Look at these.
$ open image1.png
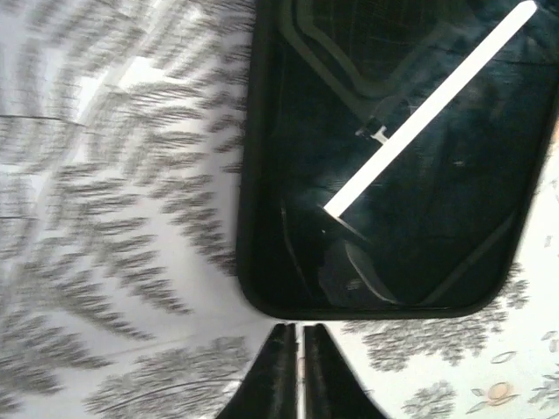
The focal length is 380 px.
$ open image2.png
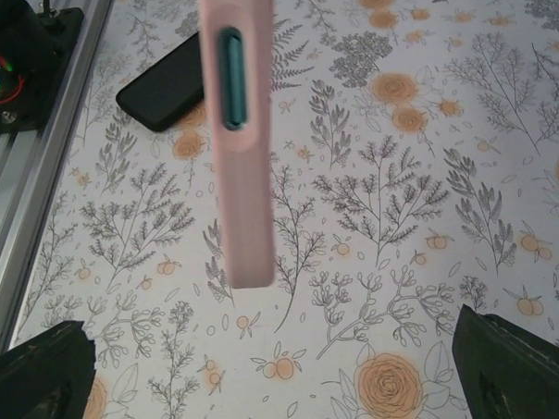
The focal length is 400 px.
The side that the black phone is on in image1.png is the right.
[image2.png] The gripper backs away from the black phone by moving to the right.
